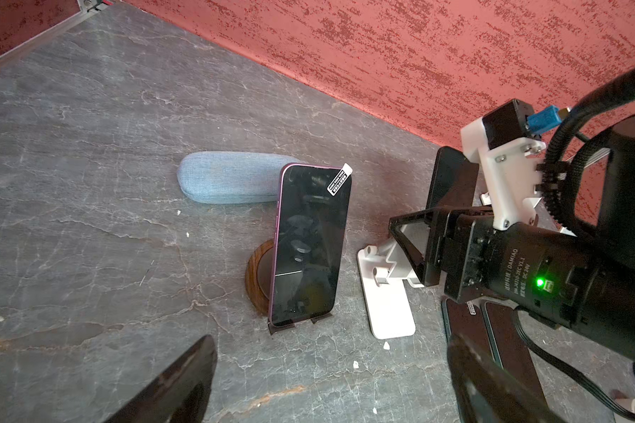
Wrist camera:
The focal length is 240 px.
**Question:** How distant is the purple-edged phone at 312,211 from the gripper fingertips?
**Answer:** 0.133 m.

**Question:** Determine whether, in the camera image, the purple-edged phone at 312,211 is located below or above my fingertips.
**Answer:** Above.

